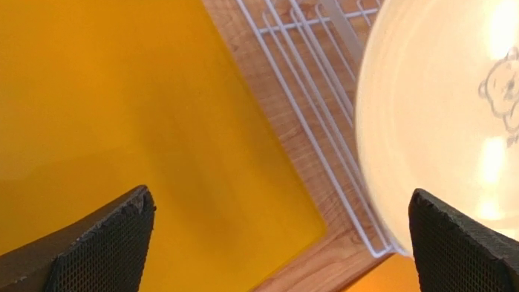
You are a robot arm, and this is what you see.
<question>From the camera's perspective, if the gripper moves sideways to knock the yellow folder aside, is the gripper side farthest from the yellow folder its left or right? Answer in JSON.</question>
<answer>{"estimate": "right"}</answer>
<question>From the camera's view, which way, left or right, would the gripper need to slide to meet the yellow folder? Answer in JSON.</question>
<answer>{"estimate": "left"}</answer>
